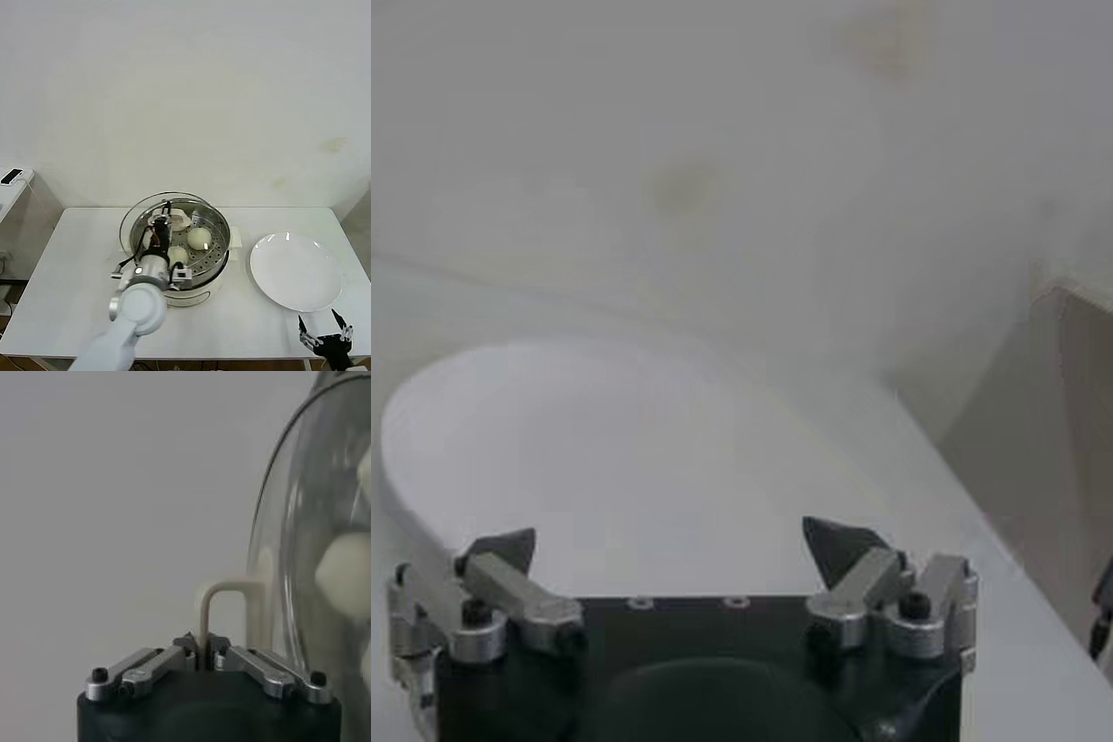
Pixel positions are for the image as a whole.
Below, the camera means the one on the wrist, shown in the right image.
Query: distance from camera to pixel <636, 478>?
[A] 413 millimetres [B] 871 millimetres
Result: [A]
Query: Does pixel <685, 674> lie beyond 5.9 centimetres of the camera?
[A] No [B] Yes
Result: [B]
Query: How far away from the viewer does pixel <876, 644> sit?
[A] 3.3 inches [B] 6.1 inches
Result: [B]
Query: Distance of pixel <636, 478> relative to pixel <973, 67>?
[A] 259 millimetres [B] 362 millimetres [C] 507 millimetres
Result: [C]
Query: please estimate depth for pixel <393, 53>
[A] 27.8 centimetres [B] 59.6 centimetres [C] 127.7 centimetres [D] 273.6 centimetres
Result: [B]
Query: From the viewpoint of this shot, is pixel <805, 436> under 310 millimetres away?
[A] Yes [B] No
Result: [B]
